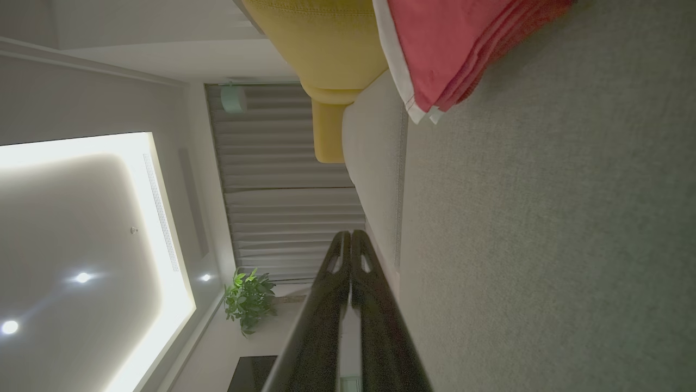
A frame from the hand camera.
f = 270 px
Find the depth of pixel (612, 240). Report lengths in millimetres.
Around 111 millimetres
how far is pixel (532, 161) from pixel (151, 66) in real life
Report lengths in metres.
Around 3.094 metres
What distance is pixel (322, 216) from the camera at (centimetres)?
Around 415.6 centimetres
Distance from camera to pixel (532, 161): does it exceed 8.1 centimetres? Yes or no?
Yes
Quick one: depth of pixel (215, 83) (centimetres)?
Around 332.0 centimetres
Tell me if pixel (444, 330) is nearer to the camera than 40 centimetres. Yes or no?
Yes
